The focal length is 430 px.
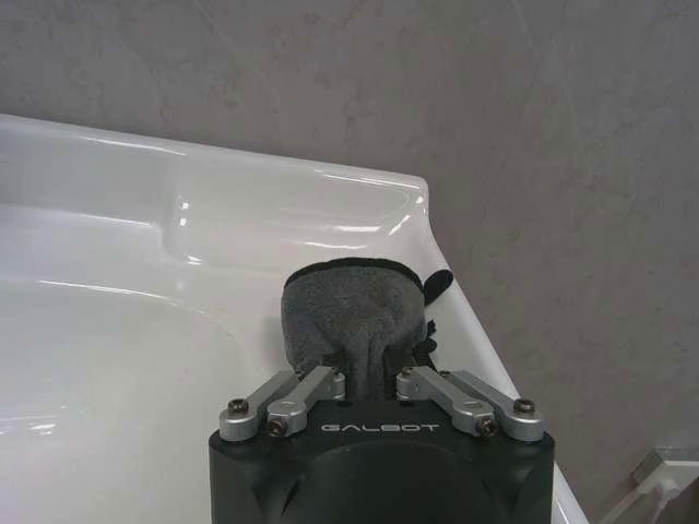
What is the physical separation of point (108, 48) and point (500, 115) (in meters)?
0.332

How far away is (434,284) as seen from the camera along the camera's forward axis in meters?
0.294

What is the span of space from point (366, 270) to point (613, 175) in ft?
1.161

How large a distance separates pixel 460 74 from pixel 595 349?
0.422 m

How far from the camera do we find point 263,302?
305mm

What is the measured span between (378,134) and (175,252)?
20.3 cm

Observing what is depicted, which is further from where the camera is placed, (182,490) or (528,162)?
(528,162)

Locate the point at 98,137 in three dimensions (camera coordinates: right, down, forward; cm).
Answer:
(-19.5, -10.3, 33.4)

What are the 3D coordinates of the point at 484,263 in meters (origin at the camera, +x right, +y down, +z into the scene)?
(0.156, -0.003, 0.473)

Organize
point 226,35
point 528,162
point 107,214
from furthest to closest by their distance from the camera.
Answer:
point 528,162, point 107,214, point 226,35

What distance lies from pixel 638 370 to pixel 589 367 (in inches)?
3.33

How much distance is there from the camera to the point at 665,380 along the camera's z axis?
0.623 metres

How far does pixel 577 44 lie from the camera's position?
36.0cm

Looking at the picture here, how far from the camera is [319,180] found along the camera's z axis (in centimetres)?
36.4

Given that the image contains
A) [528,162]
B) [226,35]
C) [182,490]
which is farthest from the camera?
[528,162]

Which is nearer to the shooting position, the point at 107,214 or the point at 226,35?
the point at 226,35

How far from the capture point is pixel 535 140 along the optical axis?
0.402 metres

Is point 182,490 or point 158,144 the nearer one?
point 182,490

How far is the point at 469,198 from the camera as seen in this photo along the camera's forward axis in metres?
0.428

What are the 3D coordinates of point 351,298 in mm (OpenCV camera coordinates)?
(3, 16, 209)

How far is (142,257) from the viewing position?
0.328 metres

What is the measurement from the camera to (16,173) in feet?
1.096
